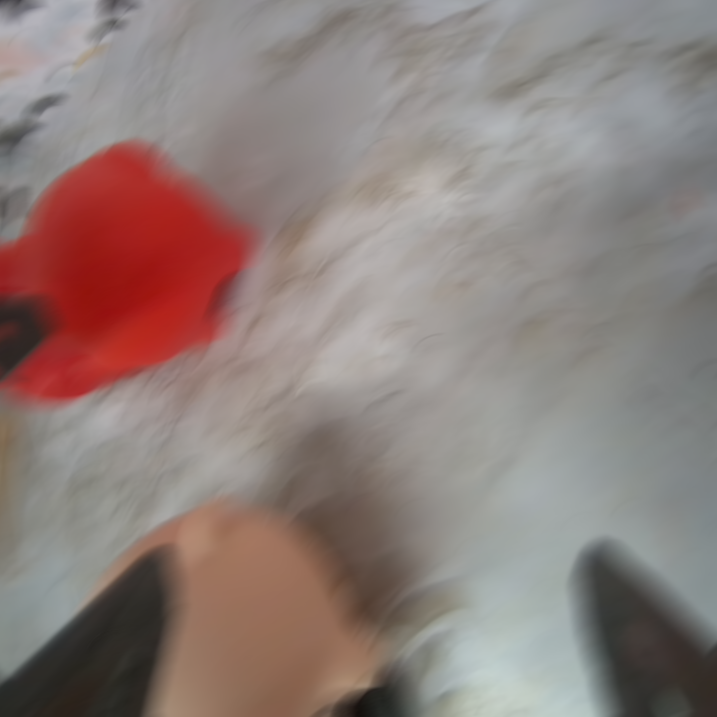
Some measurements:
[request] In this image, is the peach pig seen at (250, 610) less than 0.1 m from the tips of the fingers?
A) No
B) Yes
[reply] B
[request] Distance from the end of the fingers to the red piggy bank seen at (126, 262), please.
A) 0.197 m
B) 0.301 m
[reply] A
